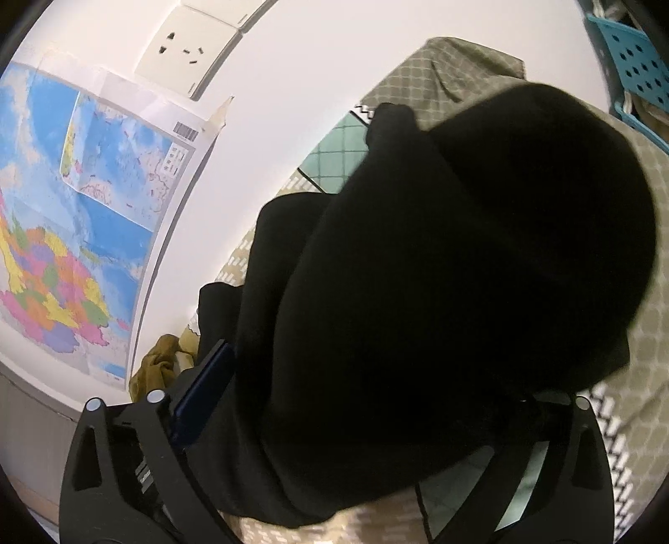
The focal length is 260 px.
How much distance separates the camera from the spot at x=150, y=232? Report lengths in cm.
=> about 28.6 cm
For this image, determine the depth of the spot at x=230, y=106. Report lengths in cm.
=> about 21.5 cm
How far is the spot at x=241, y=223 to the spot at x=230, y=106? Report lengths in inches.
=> about 5.9 in
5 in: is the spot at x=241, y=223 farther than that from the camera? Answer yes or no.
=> yes
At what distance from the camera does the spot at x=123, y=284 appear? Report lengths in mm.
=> about 336 mm
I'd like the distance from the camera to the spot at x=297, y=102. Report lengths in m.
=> about 0.228 m
